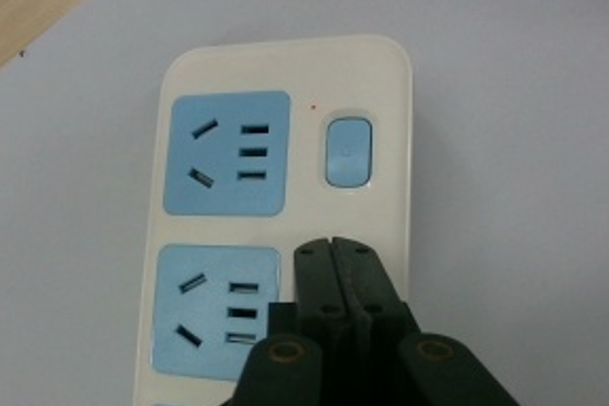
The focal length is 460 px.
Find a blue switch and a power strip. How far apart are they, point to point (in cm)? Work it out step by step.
Blue switch: at (347, 140), depth ≈ 11.8 cm
Power strip: at (286, 117), depth ≈ 12.2 cm
Gap across the image ≈ 1.7 cm
Depth gap = 12.2 − 11.8 = 0.4 cm
Distance = √(gap across the image² + depth gap²) = √(1.7² + 0.4²) = 1.7 cm
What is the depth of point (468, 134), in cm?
14.0
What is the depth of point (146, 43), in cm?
17.2
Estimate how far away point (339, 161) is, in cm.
11.7
